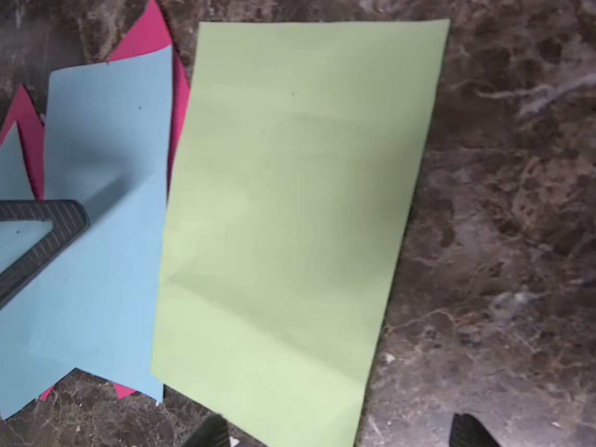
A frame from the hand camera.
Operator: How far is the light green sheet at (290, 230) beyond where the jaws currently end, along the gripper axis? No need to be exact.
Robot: Roughly 10 cm.
